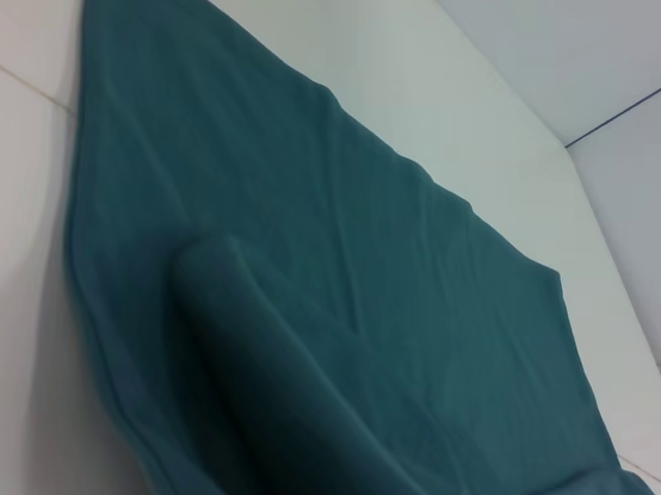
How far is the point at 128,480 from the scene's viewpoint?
241 mm

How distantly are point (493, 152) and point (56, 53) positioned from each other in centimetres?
57.7

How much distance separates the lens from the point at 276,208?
394 millimetres

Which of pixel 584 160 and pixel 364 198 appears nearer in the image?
pixel 364 198

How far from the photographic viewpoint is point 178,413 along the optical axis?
0.270 meters

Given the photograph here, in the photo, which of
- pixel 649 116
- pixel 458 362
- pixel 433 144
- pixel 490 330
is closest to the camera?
pixel 458 362

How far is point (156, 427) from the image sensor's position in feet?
0.845

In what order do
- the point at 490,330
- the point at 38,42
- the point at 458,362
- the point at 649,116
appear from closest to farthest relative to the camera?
the point at 38,42
the point at 458,362
the point at 490,330
the point at 649,116

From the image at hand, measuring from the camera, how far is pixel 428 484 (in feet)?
1.240

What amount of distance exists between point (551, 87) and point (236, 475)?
92.5 cm

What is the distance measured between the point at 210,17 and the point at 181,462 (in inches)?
11.11

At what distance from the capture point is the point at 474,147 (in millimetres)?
758

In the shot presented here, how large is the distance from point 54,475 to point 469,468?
0.860 feet

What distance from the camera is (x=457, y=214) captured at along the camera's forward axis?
0.615 meters

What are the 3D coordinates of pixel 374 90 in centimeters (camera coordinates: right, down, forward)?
(3.6, -13.2, 60.9)

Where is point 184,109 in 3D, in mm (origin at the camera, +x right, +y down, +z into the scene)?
(-75, -71, 371)

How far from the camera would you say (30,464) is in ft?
0.715

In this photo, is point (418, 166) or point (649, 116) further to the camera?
point (649, 116)

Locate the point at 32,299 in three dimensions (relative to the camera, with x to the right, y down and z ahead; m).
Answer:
(-0.101, 0.018, 0.246)

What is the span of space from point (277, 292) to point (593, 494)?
0.326 metres

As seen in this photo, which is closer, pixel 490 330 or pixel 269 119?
pixel 269 119

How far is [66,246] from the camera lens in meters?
0.269

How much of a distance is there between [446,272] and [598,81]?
0.653 meters
